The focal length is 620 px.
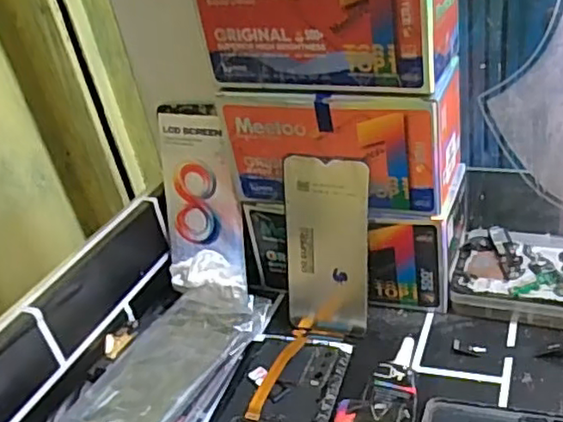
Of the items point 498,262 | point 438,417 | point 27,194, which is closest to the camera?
point 438,417

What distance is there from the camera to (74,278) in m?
0.50

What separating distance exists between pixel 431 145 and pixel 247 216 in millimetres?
184

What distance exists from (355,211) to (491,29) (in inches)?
6.96

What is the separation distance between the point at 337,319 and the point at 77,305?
208 mm

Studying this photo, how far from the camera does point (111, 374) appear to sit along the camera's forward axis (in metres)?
0.49

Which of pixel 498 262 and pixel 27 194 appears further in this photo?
pixel 27 194

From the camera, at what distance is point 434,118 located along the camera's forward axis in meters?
0.43

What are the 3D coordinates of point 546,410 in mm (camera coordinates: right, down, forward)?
(185, 140, 408)

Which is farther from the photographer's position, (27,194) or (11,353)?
(27,194)

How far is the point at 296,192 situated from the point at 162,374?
17.2cm

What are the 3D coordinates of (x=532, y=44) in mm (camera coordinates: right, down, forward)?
(197, -131, 472)

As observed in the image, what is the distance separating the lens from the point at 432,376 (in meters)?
0.46

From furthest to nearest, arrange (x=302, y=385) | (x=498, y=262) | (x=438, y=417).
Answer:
(x=498, y=262)
(x=302, y=385)
(x=438, y=417)

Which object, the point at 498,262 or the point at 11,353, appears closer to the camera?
the point at 11,353

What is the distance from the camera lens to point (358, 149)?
46.9 cm

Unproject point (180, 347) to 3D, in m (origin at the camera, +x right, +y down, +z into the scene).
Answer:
(-0.078, 0.108, 0.500)

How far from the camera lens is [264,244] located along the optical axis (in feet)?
1.85

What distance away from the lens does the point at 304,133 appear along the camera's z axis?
19.00 inches

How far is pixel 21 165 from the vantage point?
0.98 meters

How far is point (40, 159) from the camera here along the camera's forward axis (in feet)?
3.33

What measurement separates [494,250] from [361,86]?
197mm

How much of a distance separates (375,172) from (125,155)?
587mm
